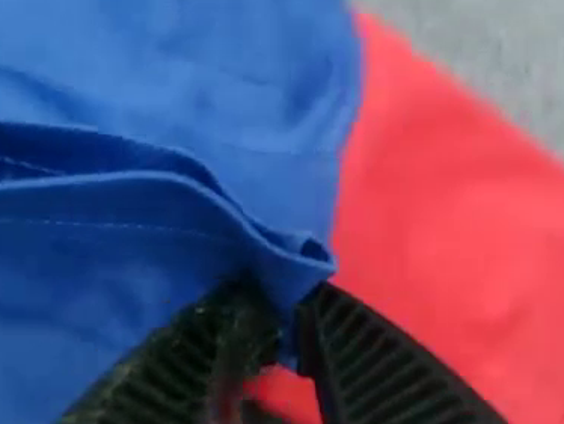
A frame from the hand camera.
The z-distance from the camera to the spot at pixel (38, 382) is 16.3 centimetres.
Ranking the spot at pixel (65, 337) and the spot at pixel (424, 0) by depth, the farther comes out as the spot at pixel (424, 0).
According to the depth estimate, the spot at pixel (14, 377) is 16.2 centimetres from the camera.
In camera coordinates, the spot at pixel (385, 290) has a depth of 20.5 centimetres.
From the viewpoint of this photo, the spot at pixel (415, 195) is 22.2 centimetres away.
